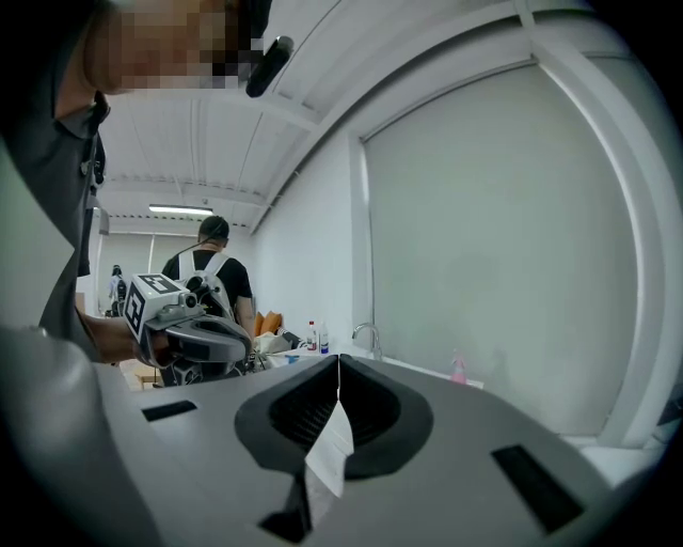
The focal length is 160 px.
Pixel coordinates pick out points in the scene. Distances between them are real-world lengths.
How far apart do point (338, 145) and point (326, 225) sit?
2.570ft

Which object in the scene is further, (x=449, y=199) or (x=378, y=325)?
(x=378, y=325)

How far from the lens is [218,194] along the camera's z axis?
7.220 ft

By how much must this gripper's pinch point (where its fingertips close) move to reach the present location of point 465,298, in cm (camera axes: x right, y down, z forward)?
(63.0, 7.5, 58.6)

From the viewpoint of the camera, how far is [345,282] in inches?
44.64

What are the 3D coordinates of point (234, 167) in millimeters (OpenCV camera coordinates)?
(-1545, -1518, 1807)

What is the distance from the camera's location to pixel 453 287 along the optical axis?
748mm

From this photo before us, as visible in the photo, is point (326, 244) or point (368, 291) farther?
point (326, 244)

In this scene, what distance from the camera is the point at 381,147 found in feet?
3.677

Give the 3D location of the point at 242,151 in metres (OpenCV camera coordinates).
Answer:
(-1.258, -1.546, 1.559)

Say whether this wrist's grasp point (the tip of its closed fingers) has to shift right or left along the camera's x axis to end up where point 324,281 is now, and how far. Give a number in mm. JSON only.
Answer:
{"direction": "left", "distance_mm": 137}

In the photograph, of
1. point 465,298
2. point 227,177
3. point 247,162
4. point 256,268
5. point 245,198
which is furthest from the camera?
point 256,268

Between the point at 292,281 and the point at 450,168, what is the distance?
5.909ft

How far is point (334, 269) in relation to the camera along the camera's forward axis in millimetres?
1239

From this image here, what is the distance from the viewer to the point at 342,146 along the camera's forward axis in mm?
1230

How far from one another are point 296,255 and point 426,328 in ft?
4.914

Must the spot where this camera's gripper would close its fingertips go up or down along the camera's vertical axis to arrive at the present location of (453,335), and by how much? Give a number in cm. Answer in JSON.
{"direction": "down", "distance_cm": 27.9}

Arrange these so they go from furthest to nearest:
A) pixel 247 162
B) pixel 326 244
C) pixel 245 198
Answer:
pixel 245 198 → pixel 247 162 → pixel 326 244

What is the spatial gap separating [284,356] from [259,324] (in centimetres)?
153.7

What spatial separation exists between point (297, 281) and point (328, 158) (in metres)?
1.336

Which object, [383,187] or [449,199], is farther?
[383,187]

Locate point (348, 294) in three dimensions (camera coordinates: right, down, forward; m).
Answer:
(0.043, 0.146, 1.102)

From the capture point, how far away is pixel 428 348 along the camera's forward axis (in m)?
0.824

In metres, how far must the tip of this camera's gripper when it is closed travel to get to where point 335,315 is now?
1.131

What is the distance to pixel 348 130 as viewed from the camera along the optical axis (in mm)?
1179

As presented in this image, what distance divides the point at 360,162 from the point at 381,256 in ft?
2.780

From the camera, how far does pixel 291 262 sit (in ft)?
6.278
